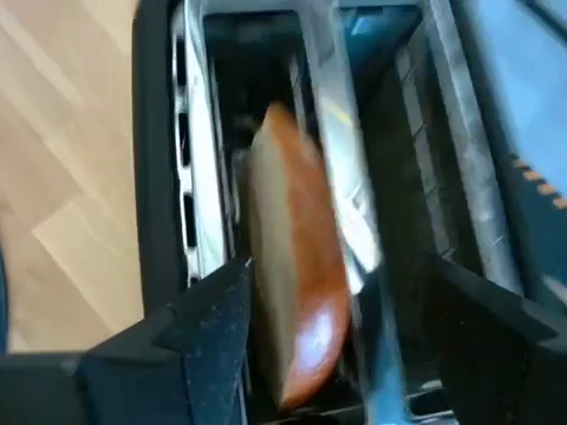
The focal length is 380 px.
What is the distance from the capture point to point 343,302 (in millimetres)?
117

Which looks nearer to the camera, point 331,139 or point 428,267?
point 428,267

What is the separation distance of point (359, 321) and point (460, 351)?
40mm

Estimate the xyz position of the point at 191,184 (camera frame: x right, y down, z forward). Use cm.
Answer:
(-2.9, -0.9, 12.0)

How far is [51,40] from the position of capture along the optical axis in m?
0.311

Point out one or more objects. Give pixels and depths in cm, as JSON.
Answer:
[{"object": "bread", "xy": [299, 296], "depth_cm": 11.5}]

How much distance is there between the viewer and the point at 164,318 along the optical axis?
0.069 metres

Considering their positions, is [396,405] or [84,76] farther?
[84,76]

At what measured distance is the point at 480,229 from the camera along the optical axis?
130 millimetres

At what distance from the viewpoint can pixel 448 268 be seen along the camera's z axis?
90 millimetres

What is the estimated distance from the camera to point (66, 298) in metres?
0.276

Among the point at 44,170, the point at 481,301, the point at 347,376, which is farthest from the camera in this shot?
the point at 44,170

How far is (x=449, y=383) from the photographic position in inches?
3.30

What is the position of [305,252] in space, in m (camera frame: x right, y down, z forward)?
(0.007, 0.012, 0.118)

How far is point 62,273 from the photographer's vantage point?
0.916 ft

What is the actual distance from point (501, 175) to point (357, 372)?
0.277 ft

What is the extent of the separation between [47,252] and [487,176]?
288 millimetres

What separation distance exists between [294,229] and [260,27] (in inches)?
3.09
